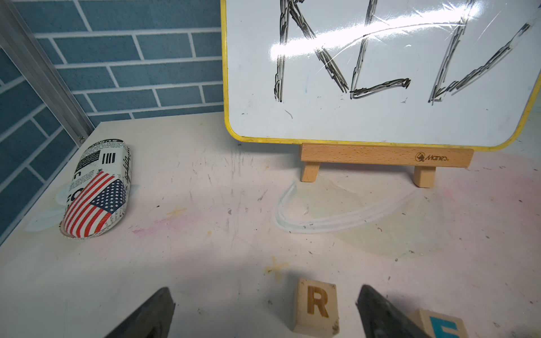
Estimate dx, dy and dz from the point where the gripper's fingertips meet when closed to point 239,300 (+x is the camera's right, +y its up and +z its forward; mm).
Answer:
(-22, -46, 69)

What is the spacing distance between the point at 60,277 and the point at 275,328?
206 mm

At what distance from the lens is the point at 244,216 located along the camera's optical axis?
222mm

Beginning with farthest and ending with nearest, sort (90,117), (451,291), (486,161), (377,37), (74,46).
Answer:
1. (90,117)
2. (74,46)
3. (486,161)
4. (377,37)
5. (451,291)

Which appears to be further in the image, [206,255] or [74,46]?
[74,46]

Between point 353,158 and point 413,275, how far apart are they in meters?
0.121

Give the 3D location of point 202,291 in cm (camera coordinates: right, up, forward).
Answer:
(-5.5, -9.2, 16.9)

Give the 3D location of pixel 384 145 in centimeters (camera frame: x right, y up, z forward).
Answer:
(14.0, 3.8, 22.0)

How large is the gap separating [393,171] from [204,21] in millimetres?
375

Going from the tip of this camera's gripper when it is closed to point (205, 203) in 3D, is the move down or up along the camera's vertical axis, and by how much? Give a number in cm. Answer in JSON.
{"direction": "up", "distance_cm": 2.4}

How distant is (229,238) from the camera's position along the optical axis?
0.203 meters

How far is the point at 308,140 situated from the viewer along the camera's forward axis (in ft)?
0.754

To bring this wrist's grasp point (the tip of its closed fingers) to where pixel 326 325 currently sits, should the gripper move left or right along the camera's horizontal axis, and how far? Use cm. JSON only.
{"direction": "right", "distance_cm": 4.2}

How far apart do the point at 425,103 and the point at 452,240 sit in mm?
143

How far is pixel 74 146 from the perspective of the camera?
0.367 metres

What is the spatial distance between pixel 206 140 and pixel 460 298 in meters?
0.356

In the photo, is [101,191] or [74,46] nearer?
[101,191]

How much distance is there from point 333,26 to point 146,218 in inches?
11.25

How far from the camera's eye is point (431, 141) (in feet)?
0.731

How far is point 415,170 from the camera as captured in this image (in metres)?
0.250

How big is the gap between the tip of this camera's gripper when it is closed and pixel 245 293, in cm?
8.6

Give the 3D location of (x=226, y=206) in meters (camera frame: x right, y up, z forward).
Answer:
(-0.046, -0.029, 0.232)

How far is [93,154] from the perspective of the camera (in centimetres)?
24.8

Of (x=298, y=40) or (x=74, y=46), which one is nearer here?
(x=298, y=40)

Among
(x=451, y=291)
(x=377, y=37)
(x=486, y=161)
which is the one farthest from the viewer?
(x=486, y=161)

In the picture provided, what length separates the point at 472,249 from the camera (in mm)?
196

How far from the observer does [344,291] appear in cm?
16.9
